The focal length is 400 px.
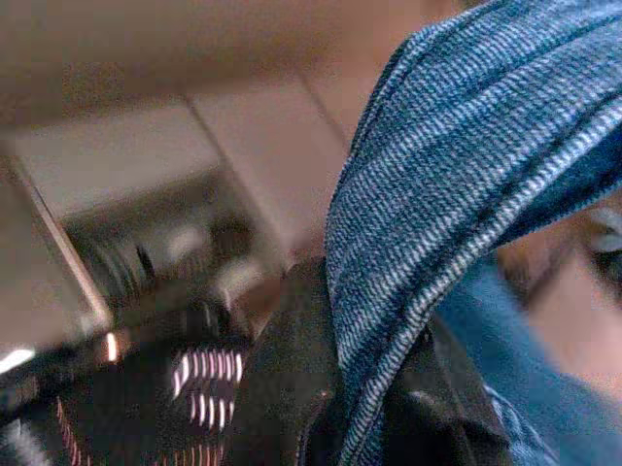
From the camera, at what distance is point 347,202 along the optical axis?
0.07 metres

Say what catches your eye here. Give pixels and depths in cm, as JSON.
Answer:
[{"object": "denim", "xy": [458, 165], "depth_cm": 5.9}]

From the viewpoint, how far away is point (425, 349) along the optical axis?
62 mm

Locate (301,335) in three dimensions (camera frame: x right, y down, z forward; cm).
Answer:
(-0.2, 1.6, 6.3)

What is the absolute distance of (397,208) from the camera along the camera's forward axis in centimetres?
6.3

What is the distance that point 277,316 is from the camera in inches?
2.75

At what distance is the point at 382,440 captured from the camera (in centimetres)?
6.3

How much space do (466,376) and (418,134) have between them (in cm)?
3.9

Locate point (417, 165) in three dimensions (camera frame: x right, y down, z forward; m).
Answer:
(0.017, -0.011, 0.063)

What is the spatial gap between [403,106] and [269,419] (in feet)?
0.18

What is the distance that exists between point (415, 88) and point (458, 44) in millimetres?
10

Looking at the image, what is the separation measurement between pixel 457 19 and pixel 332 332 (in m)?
0.06

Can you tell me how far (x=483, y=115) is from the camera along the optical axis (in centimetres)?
6.1

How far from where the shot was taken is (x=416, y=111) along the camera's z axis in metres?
0.07

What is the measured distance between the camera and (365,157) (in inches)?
2.82
